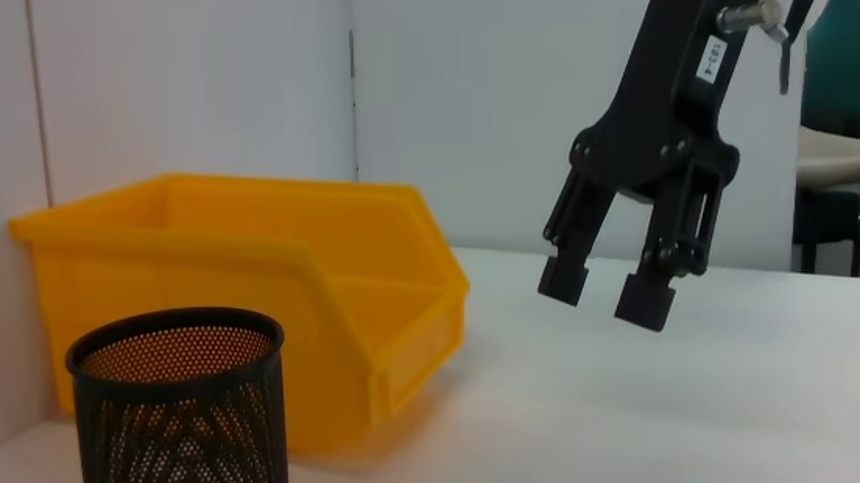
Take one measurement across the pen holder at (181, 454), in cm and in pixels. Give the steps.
True size ≈ 7.6 cm
Edges: (80, 450), (286, 441)
Size in the image = √((286 - 80)² + (450 - 441)²) = 206 px
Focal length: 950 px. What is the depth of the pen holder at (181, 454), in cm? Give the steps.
Depth = focal length × true size / size in the image = 950 × 7.6 / 206 = 35.0 cm
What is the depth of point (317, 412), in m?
0.483
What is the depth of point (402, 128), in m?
0.906
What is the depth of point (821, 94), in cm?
178.6
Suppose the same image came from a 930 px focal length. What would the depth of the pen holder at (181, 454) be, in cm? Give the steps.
Depth = focal length × true size / size in the image = 930 × 7.6 / 206 = 34.3 cm
